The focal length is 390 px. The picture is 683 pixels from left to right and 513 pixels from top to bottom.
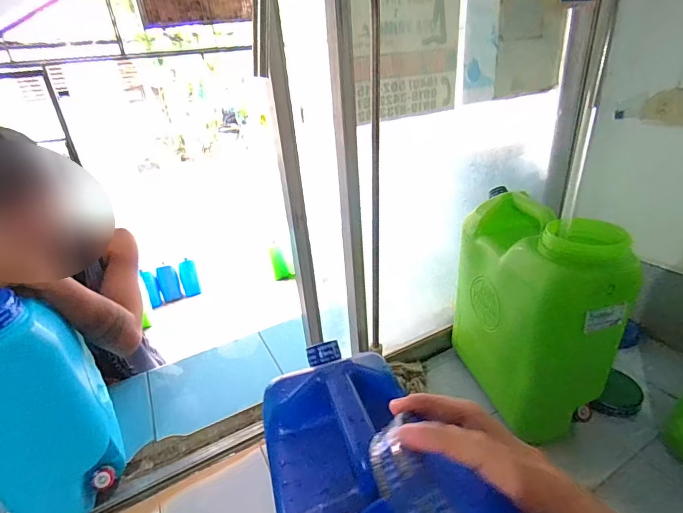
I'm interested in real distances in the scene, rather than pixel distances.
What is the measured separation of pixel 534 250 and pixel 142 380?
925mm

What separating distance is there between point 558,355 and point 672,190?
563 millimetres

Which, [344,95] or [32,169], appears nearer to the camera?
[344,95]

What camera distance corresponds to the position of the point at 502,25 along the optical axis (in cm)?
76.7

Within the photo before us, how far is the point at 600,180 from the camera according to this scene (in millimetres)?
1012

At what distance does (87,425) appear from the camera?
64.5cm

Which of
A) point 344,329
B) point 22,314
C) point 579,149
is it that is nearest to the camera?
point 22,314

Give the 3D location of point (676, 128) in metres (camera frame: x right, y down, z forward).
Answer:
(0.720, -0.276, 0.851)

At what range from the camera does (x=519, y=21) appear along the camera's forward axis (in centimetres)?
77.8

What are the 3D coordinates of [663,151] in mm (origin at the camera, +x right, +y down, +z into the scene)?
(721, -236, 886)

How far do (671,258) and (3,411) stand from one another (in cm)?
134.6

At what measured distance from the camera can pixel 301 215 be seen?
0.690 metres

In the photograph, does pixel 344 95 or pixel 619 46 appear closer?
pixel 344 95

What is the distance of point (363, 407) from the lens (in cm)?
35.8

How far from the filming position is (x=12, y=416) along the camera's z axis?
56.7 centimetres

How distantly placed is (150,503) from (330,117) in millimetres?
784

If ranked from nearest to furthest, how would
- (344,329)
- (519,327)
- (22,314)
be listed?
(22,314) → (519,327) → (344,329)

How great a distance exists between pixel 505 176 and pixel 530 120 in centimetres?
22.2

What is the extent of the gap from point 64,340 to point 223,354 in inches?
17.96

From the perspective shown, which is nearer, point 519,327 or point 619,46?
point 519,327

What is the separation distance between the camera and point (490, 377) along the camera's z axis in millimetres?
798

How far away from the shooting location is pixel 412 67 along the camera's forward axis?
0.713 metres

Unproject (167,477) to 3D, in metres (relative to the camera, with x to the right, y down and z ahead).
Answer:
(-0.347, 0.439, 0.761)
